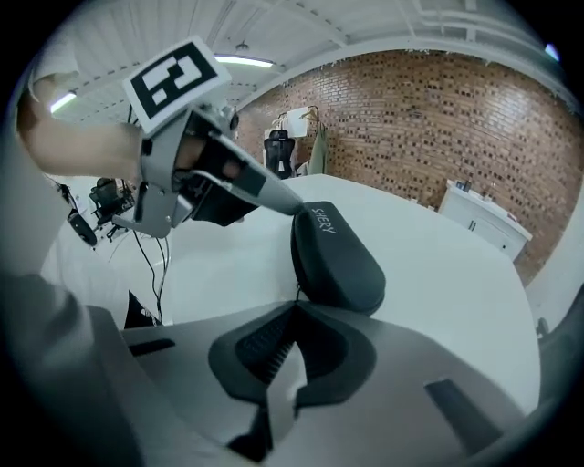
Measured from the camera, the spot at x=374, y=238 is 21.8 centimetres away.
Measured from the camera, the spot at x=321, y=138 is 173.8 centimetres away.
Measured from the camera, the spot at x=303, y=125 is 181.9 centimetres away.
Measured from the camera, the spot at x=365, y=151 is 168.3 centimetres away.
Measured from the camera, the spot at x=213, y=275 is 15.5 centimetres away.
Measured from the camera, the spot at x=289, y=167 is 217.8 centimetres away.
